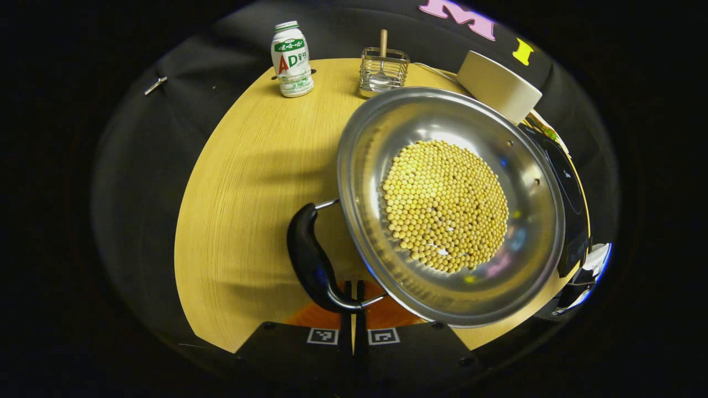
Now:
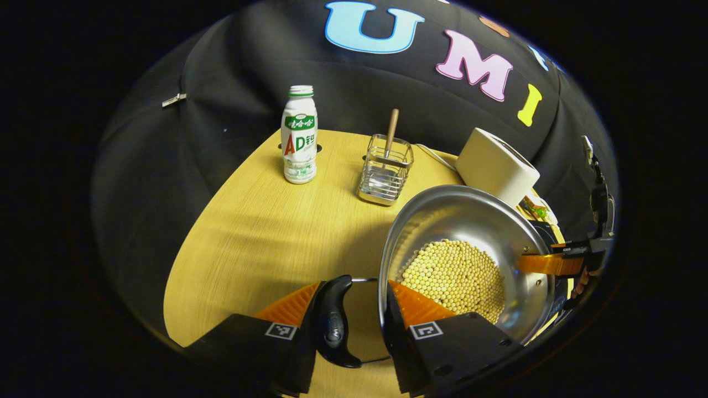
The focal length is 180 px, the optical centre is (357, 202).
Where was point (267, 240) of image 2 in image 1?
[272, 145]
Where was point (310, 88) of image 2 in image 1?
[294, 22]
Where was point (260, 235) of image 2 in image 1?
[264, 143]
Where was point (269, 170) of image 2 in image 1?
[265, 95]
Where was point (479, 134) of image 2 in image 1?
[474, 54]
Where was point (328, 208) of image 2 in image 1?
[331, 109]
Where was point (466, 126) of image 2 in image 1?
[462, 52]
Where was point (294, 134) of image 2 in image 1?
[285, 54]
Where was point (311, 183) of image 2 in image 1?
[310, 94]
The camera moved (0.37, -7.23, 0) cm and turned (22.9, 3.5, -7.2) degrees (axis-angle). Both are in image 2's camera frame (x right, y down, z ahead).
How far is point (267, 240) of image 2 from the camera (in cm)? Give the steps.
Match in image 1: (272, 145)
Lens distortion: too large to triangulate
Depth by eye ≈ 21.5 cm
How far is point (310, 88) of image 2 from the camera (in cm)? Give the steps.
Match in image 1: (294, 22)
Lens distortion: too large to triangulate
Depth by eye ≈ 20.4 cm
